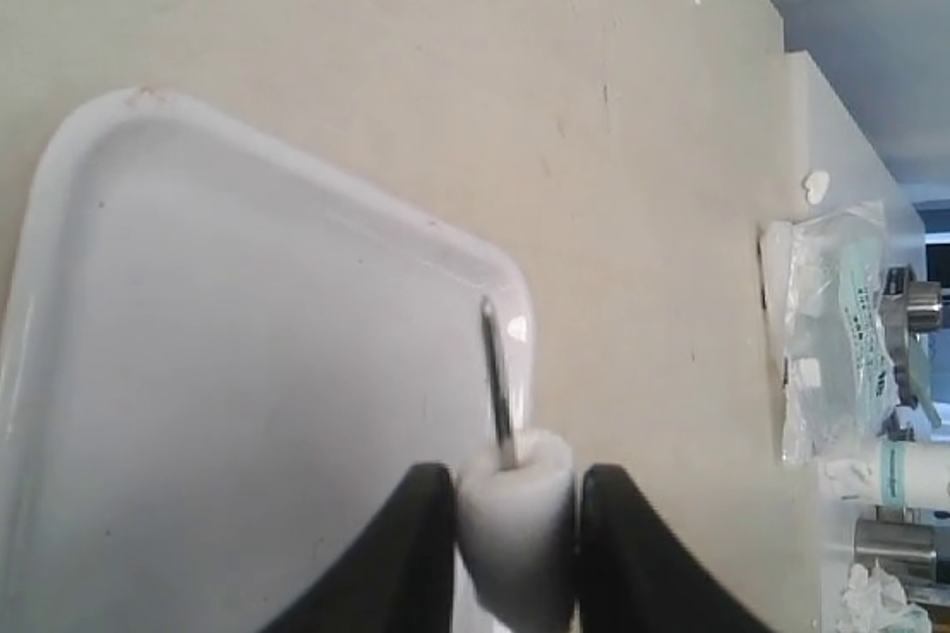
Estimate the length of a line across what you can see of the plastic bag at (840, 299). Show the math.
Physical span ≈ 21.4 cm
Edges: (840, 211), (840, 445)
Span in pixels = 445 - 211 = 234 px
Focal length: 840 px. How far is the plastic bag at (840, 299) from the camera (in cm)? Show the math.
Distance = focal length × physical span / span in pixels = 840 × 21.4 / 234 = 76.8 cm
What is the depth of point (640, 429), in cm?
43.9
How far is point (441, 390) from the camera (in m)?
0.280
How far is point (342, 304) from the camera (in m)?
0.241
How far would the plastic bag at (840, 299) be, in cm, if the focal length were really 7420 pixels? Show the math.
Distance = focal length × physical span / span in pixels = 7420 × 21.4 / 234 = 678.6 cm
